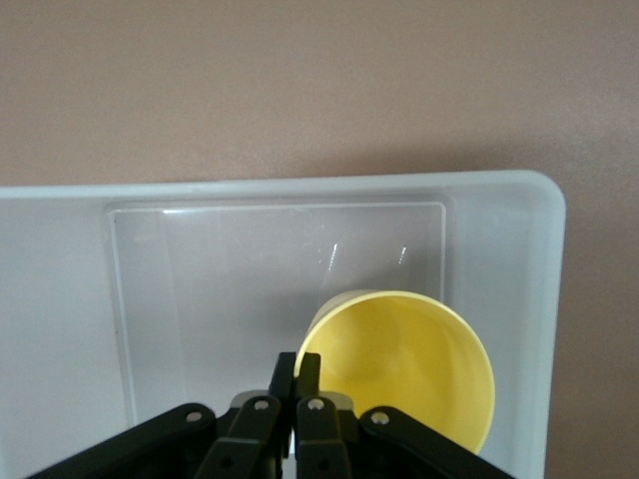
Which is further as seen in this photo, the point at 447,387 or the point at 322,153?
the point at 322,153

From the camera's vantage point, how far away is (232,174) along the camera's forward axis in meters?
0.237

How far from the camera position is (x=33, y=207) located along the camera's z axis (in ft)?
0.813

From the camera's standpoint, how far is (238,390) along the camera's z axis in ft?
0.853

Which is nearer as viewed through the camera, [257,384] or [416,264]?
[416,264]

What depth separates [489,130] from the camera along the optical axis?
0.730ft

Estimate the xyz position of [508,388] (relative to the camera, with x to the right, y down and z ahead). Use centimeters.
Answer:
(11.9, 9.3, 24.5)

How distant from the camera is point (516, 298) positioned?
237 mm

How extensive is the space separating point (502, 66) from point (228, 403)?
0.271m

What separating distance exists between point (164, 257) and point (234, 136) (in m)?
0.090

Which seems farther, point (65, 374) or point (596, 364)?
point (65, 374)

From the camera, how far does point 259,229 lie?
9.50 inches

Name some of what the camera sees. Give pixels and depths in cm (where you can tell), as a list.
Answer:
- clear bin [300, 188]
- cup [399, 363]: 21.9 cm

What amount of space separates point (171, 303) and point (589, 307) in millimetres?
263

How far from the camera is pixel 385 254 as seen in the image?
0.238 meters

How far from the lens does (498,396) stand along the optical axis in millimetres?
247

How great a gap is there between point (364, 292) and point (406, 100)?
12.1 cm

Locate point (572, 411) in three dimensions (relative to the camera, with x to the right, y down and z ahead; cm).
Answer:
(16.0, 10.7, 24.5)
